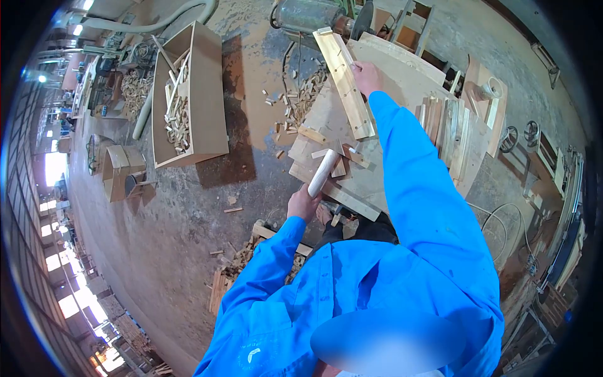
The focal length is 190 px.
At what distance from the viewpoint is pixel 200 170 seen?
173.5 cm

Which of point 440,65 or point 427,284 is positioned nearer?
point 427,284

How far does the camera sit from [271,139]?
4.927ft

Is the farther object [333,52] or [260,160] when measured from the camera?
[260,160]

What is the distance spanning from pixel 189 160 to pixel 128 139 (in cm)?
185.7

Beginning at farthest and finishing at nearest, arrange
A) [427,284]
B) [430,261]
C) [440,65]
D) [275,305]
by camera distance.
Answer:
1. [440,65]
2. [275,305]
3. [430,261]
4. [427,284]

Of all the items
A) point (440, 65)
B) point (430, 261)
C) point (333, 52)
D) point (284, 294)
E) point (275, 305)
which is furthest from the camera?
point (440, 65)

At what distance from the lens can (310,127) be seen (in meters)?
0.59

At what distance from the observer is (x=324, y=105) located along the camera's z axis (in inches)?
22.57

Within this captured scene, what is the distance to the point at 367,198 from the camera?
59.3cm

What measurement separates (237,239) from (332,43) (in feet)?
5.63

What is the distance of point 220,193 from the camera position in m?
1.71

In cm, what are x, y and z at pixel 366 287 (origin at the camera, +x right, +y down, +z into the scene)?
(9.3, 14.2, 24.5)

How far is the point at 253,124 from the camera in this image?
1552mm

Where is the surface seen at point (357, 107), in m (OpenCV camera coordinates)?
(0.166, -0.249, 0.535)

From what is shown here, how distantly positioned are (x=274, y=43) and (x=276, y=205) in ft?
4.88

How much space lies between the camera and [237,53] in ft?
4.87

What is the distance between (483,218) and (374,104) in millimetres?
1672

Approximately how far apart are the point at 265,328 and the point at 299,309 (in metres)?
0.06

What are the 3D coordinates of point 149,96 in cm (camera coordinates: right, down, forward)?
(-200.9, -122.0, 171.2)

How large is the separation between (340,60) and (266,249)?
613 millimetres

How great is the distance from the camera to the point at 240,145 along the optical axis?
5.181 feet

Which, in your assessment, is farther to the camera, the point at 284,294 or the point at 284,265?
the point at 284,265
